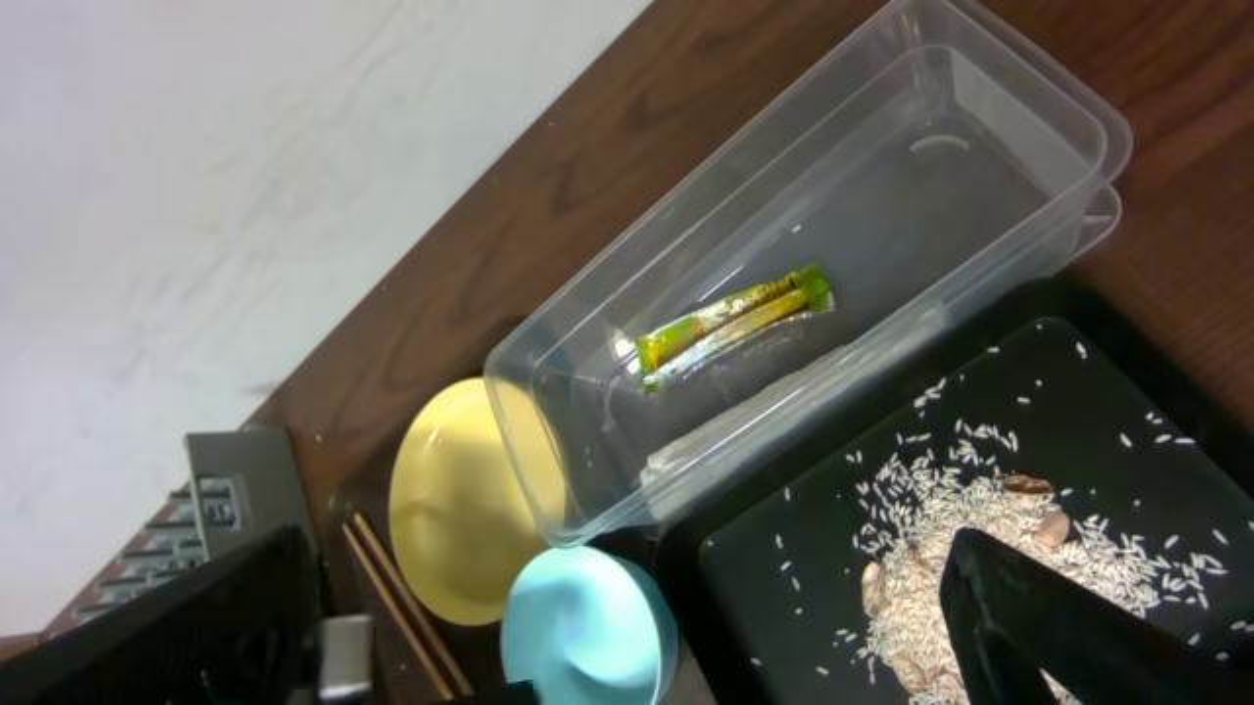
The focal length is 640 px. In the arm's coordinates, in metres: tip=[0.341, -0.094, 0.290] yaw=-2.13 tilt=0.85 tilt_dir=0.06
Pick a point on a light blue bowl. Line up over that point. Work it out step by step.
Light blue bowl: pixel (590, 635)
Going straight down, the gripper lands at: (929, 524)
Error right in the picture: about -0.215 m
Error up in the picture: about -0.077 m
Picture right, in the arm's axes = (cos(yaw), sin(yaw)) = (cos(-2.13), sin(-2.13)) = (-0.531, -0.848)
Picture up, in the arm's axes = (-sin(yaw), cos(yaw)) = (0.848, -0.531)
Move = error right * picture right + error up * picture up = -0.215 * (-0.531, -0.848) + (-0.077) * (0.848, -0.531) = (0.049, 0.223) m
Target = tip + move = (0.341, -0.094) + (0.049, 0.223) = (0.390, 0.129) m
Length of the move = sqrt(0.049^2 + 0.223^2) = 0.228 m
Lined up to begin with (within 0.02 m)? 0.228 >= 0.02, so no
